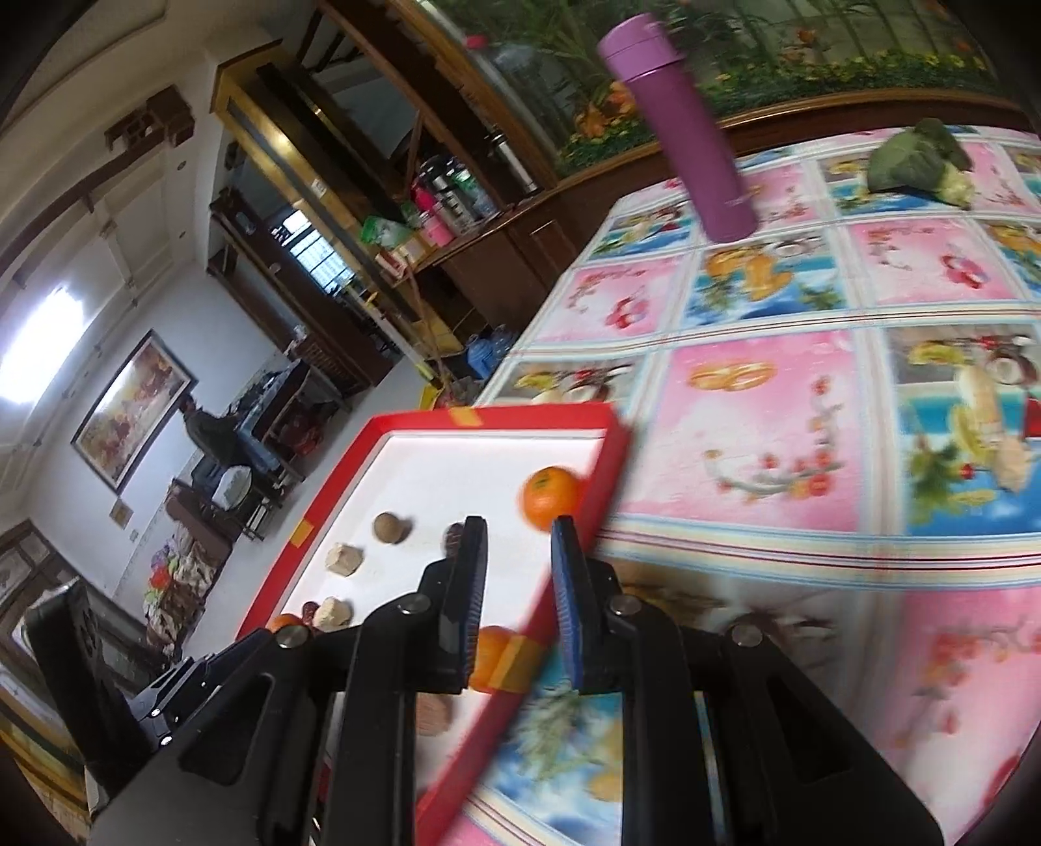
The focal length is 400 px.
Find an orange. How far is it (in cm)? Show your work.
Position in the image: (551, 494)
Edges: (524, 513), (578, 477)
Apparent size = sqrt((578 - 524)^2 + (513 - 477)^2) = 65 px
Physical size: about 3.2 cm
Distance from the camera = focal length * physical size / apparent size = 400 * 3.2 / 65 = 19.7 cm
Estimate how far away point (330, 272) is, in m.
4.57
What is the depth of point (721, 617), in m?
0.13
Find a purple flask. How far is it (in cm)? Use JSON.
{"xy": [724, 195], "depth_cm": 27.4}
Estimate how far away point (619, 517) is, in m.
0.19
